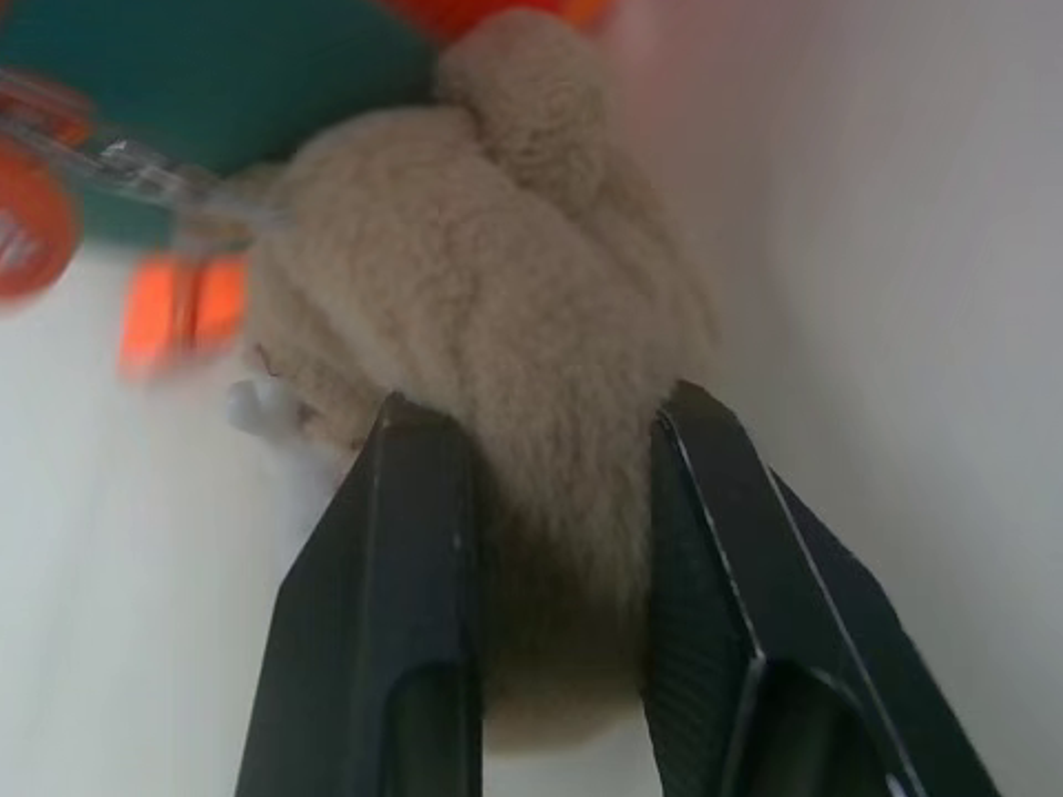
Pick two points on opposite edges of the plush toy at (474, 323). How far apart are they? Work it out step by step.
Physical size ≈ 5.5 cm
Edges: (339, 124), (648, 578)
Size in the image = sqrt((648 - 339)^2 + (578 - 124)^2) = 549 px
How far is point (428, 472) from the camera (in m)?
0.068
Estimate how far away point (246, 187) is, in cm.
9.7
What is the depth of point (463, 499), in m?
0.066
